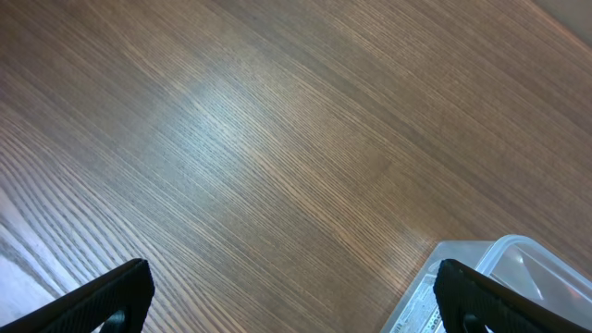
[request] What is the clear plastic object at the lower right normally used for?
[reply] Holding or storing things
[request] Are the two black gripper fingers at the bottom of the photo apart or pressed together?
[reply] Apart
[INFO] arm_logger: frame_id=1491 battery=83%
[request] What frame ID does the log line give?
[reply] The log line gives a frame ID of 1491.
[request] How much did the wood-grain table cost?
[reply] Can't tell from the photo
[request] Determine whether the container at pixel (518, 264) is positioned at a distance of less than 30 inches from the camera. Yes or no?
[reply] yes
